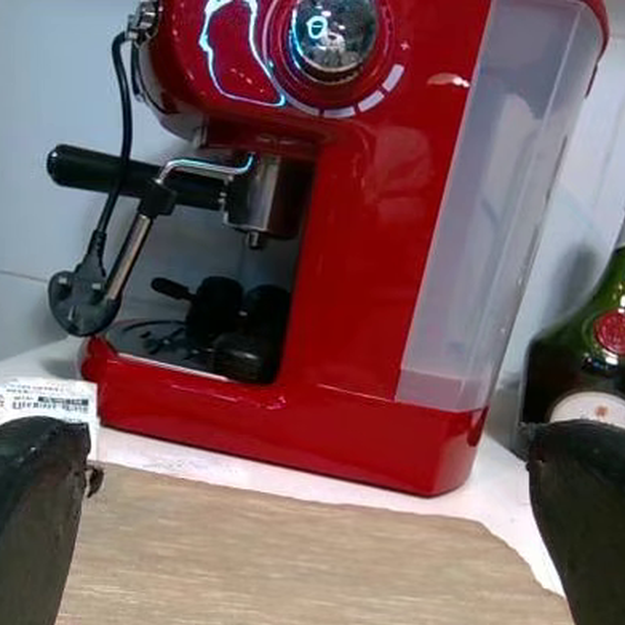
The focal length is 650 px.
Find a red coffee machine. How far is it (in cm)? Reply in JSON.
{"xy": [357, 240], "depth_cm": 34.6}
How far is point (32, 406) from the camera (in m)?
0.354
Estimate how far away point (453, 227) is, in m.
0.339
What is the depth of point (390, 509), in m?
0.338
